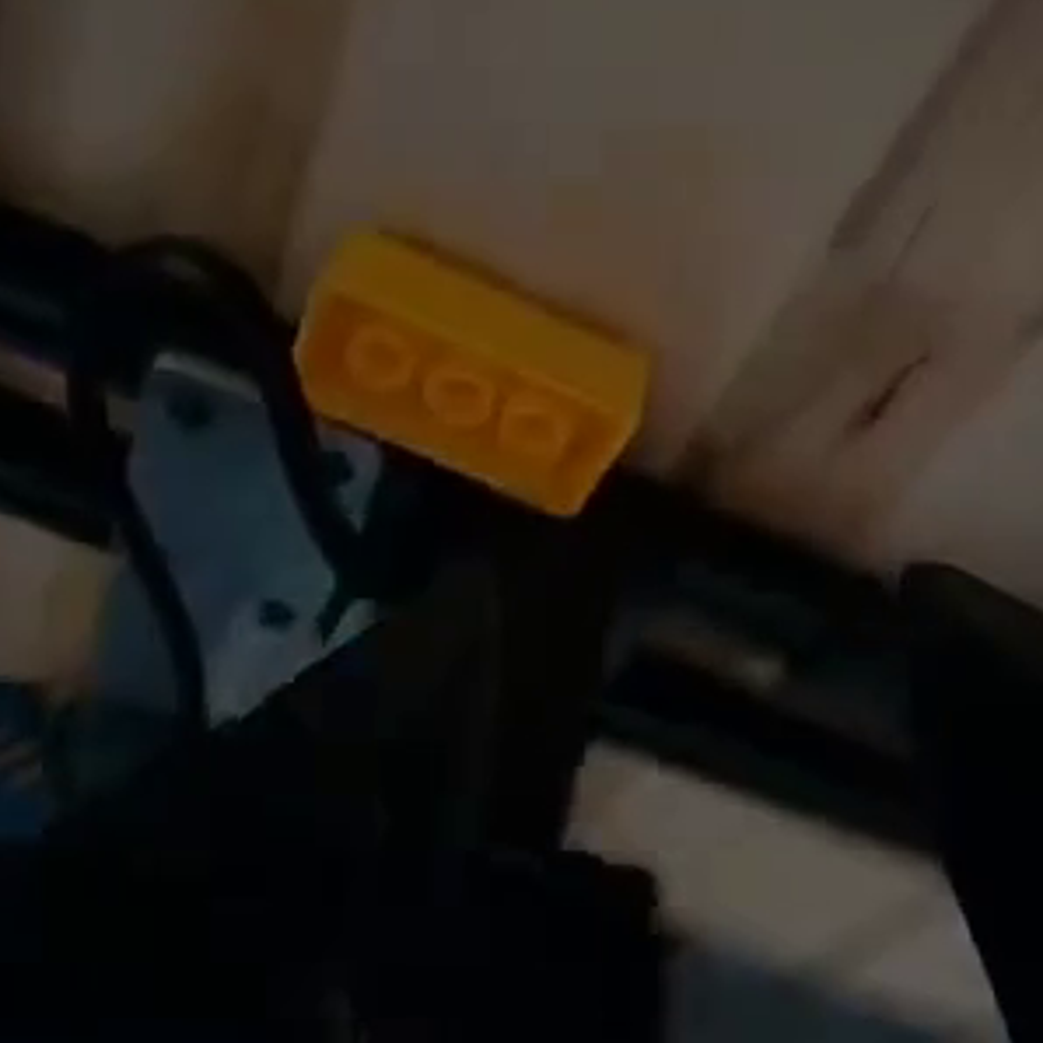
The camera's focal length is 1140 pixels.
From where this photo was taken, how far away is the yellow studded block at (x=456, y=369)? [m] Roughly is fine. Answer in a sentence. The depth of the yellow studded block at (x=456, y=369) is 0.21 meters.
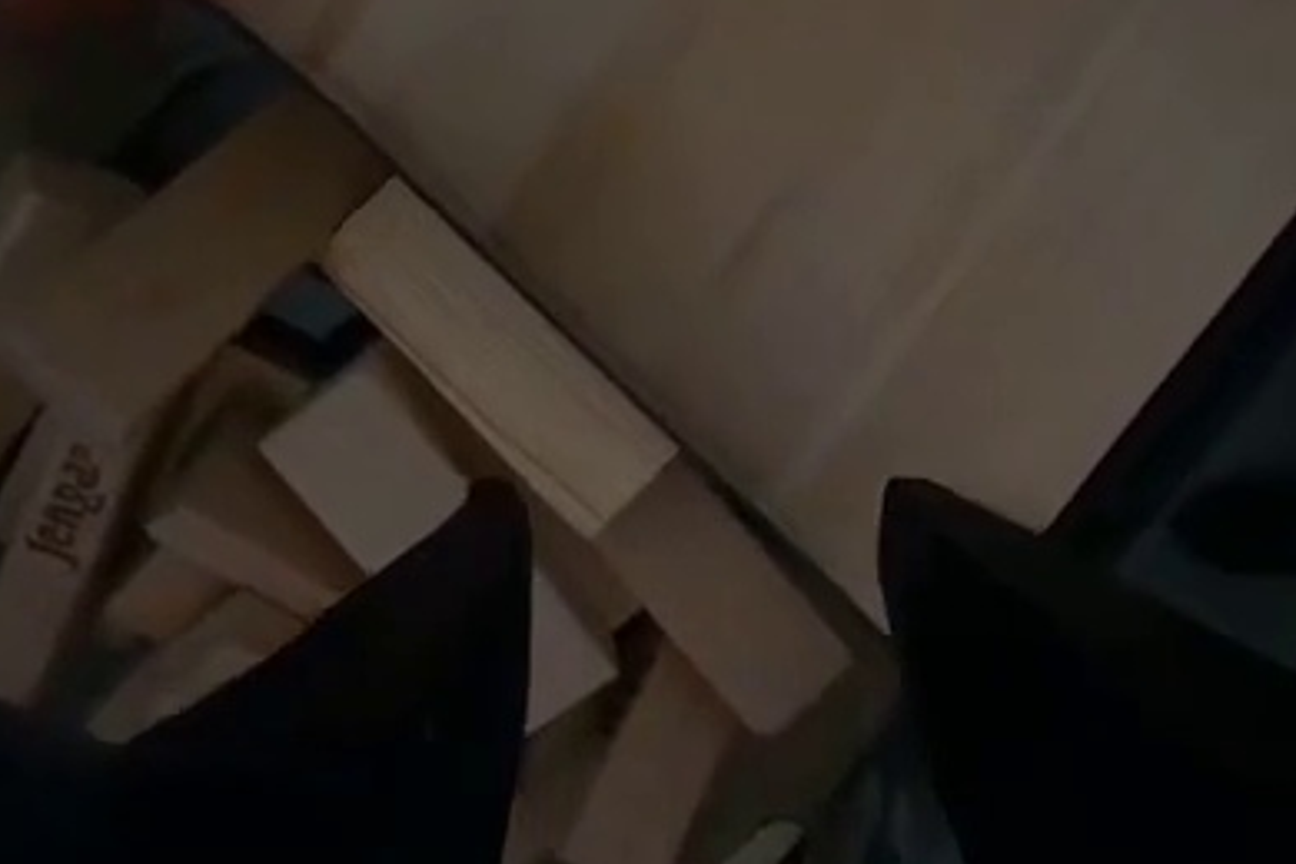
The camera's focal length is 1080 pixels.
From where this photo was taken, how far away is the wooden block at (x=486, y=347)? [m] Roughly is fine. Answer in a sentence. The depth of the wooden block at (x=486, y=347) is 0.18 meters.
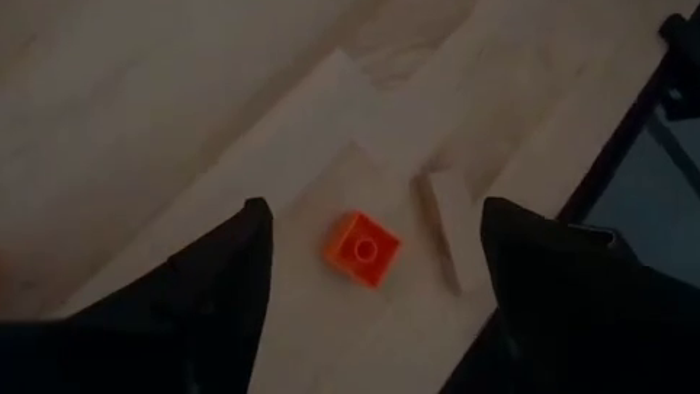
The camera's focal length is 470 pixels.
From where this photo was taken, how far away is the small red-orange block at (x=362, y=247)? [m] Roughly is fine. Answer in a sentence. The depth of the small red-orange block at (x=362, y=247) is 0.27 meters.
